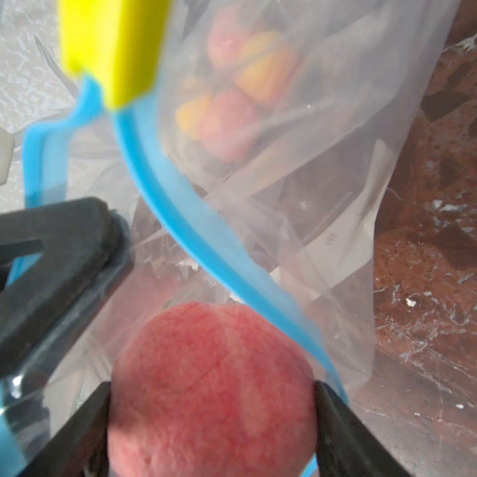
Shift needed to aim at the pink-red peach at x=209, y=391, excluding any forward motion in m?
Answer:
0.00 to the left, 0.02 up
